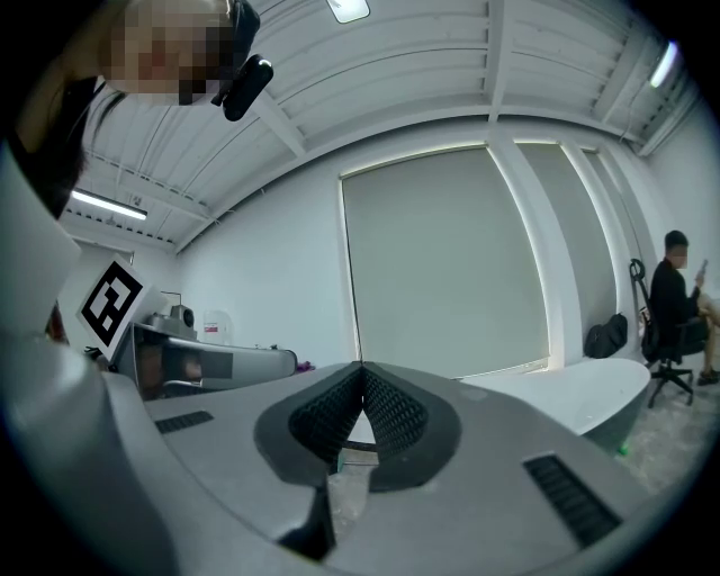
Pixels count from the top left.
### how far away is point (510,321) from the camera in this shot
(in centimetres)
Maybe 105cm.

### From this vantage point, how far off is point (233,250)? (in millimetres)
About 1920mm.

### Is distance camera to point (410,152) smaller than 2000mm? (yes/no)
yes

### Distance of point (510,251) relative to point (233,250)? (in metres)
Looks like 3.03m.

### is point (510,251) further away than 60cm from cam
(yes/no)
yes

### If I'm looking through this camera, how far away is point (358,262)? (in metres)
It's 1.50m away.

